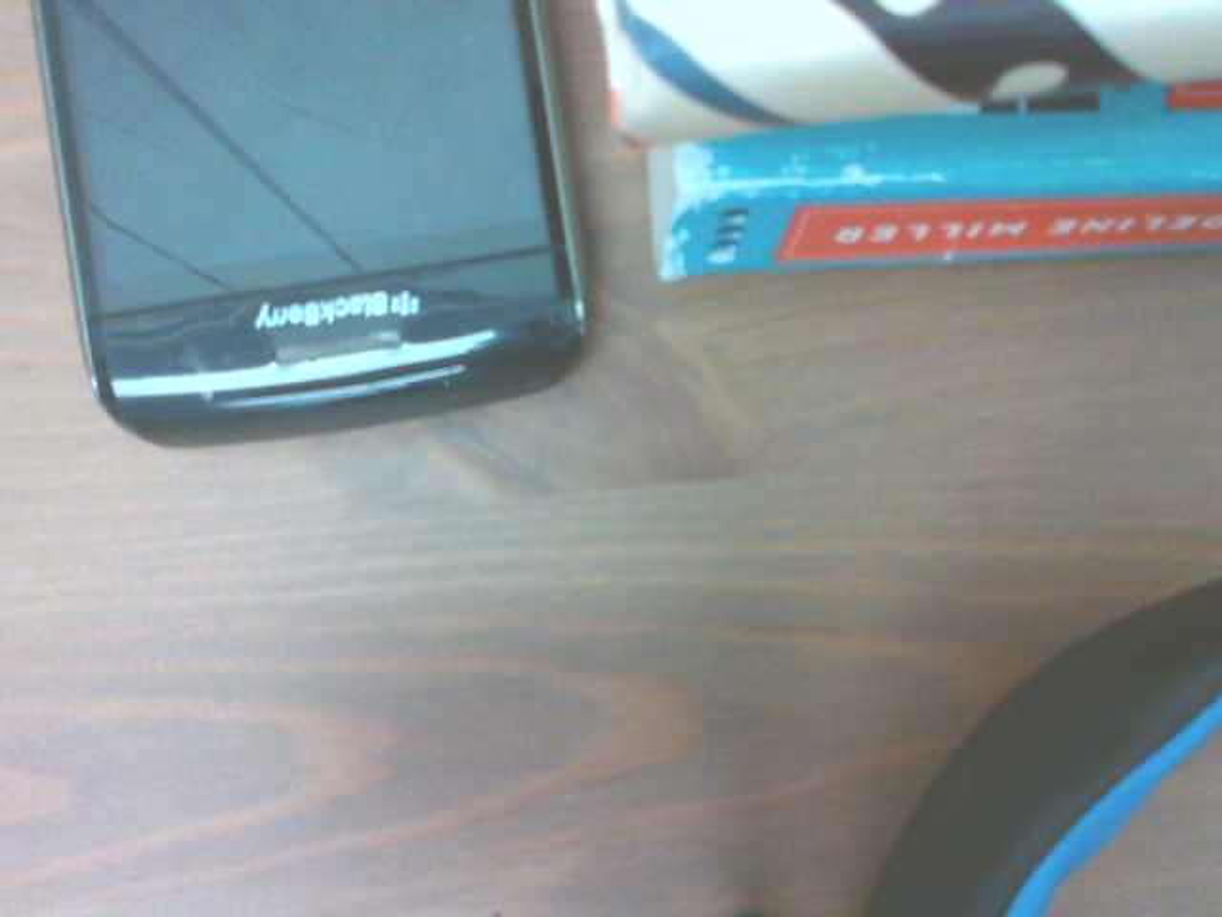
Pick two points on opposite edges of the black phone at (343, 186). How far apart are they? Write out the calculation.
Actual size: about 5.9 cm
Edges: (65, 228), (566, 154)
Apparent size = sqrt((566 - 65)^2 + (228 - 154)^2) = 506 px
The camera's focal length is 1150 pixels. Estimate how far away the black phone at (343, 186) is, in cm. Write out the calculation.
Distance = focal length * actual size / apparent size = 1150 * 5.9 / 506 = 13.4 cm
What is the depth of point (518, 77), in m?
0.140
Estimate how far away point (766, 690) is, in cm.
15.1
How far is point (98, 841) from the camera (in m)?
0.147
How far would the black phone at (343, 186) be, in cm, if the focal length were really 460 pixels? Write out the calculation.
Distance = focal length * actual size / apparent size = 460 * 5.9 / 506 = 5.4 cm
